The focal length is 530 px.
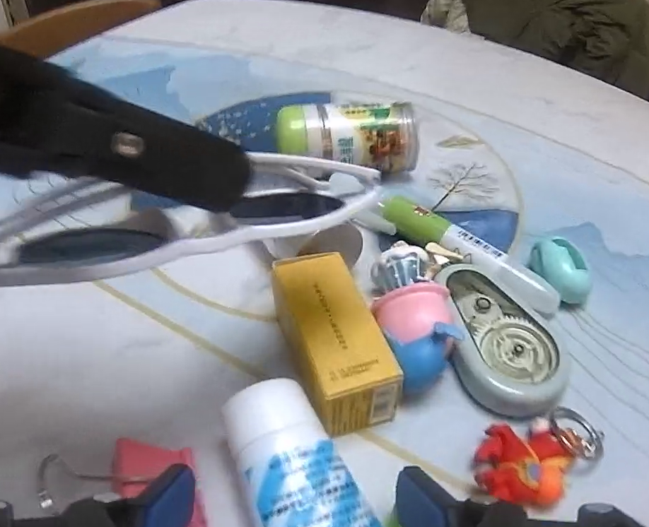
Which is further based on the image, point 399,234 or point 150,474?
point 399,234

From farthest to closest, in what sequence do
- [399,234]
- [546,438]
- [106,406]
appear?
[399,234]
[106,406]
[546,438]

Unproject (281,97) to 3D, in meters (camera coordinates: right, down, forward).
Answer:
(-0.033, -0.135, 0.412)

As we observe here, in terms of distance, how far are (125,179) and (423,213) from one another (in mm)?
191

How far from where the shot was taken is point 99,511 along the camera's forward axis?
0.077 m

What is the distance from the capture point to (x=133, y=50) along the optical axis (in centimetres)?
52.0

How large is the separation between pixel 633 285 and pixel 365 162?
6.73 inches

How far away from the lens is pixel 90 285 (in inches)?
10.32

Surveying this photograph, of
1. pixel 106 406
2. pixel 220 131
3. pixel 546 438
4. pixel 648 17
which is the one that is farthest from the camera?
pixel 648 17

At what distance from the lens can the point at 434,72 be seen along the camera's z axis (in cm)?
45.5

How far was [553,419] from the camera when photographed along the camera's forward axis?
0.194m

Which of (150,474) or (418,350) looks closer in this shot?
(150,474)

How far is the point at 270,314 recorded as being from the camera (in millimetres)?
247

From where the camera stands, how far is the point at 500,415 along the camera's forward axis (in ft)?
0.676

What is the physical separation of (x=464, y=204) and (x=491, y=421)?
0.147 m

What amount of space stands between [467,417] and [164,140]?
0.530 feet

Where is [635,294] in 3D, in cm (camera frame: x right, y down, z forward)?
(17.5, 1.1, 26.0)

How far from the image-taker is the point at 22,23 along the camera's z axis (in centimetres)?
57.8

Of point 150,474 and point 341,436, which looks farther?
point 341,436

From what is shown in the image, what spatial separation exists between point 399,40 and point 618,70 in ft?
2.304

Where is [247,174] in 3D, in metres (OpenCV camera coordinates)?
(-0.019, -0.023, 0.132)

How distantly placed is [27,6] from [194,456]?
254.7cm

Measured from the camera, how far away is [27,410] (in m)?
0.206
